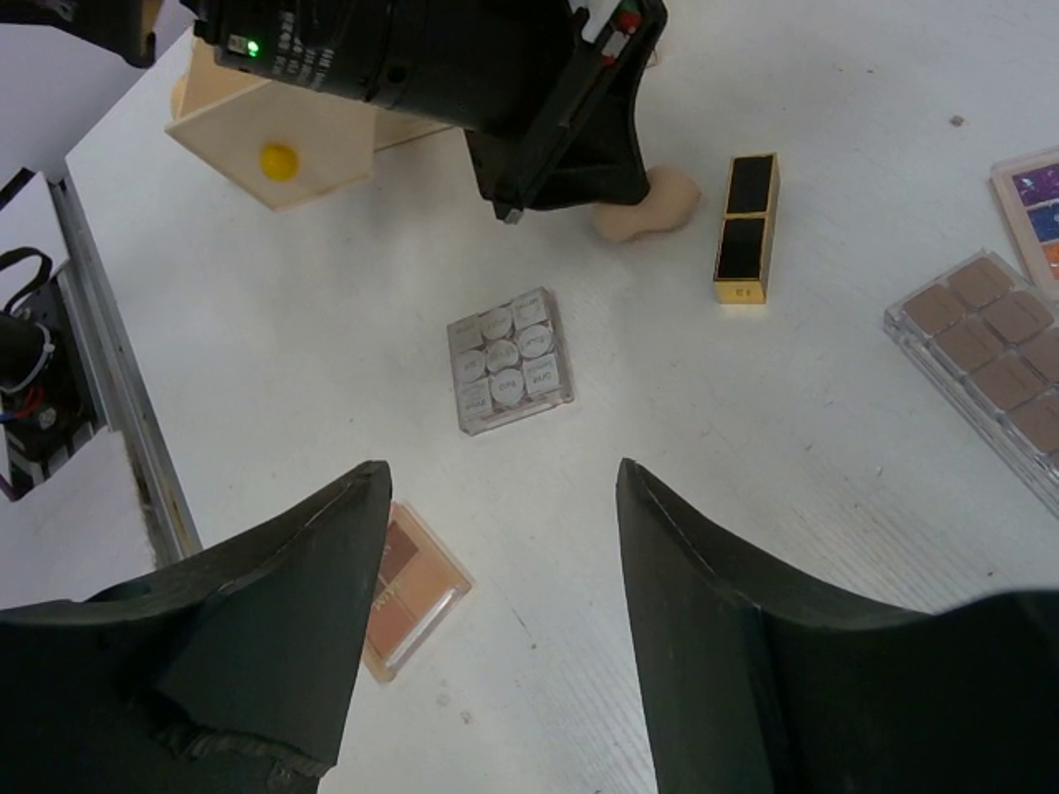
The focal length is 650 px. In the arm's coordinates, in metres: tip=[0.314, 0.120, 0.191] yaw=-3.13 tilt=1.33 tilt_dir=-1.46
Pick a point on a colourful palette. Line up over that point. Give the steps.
Colourful palette: pixel (1023, 181)
Going straight down, the gripper lands at: (663, 589)
Error right in the picture ≈ 0.179 m
Error up in the picture ≈ 0.167 m
Picture right, in the arm's axes = (cos(yaw), sin(yaw)) = (cos(-3.13), sin(-3.13)) = (-1.000, -0.012)
Picture up, in the arm's axes = (-sin(yaw), cos(yaw)) = (0.012, -1.000)
Move = error right × picture right + error up × picture up = 0.179 × (-1.000, -0.012) + 0.167 × (0.012, -1.000) = (-0.177, -0.169) m
New position = tip + move = (0.314, 0.120) + (-0.177, -0.169) = (0.137, -0.049) m
Distance to move = √((-0.177)² + (-0.169)²) = 0.245 m
Lined up before the move (within 0.02 m)? 0.245 ≥ 0.02, so no
